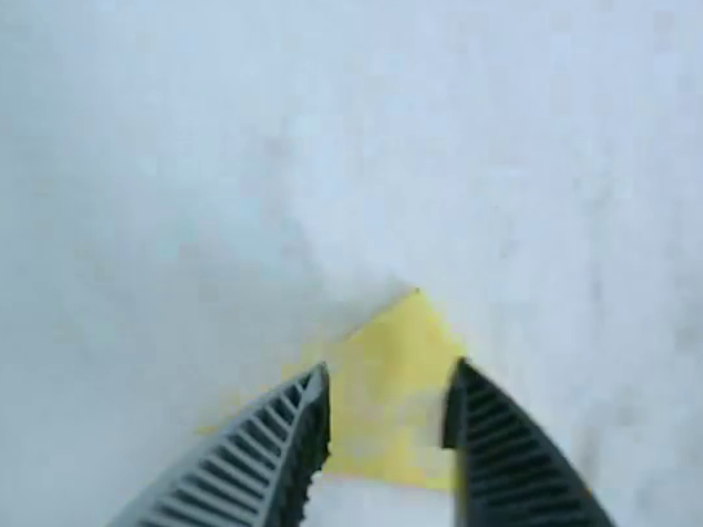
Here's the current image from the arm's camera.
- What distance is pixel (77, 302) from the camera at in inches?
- approx. 6.2 inches
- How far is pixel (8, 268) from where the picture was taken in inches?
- approx. 6.2 inches
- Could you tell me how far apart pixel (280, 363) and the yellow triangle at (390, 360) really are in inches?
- approx. 1.2 inches
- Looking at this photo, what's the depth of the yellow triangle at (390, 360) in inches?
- approx. 5.7 inches
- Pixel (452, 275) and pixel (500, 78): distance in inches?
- approx. 2.0 inches
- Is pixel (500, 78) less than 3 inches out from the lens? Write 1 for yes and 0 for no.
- 0
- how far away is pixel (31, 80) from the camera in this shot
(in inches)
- approx. 6.2 inches
